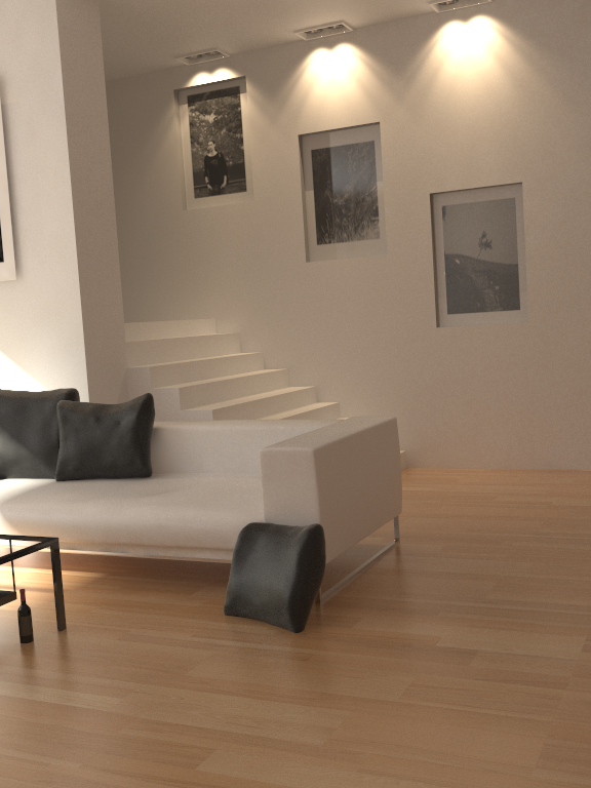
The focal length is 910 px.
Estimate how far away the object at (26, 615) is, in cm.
401.9
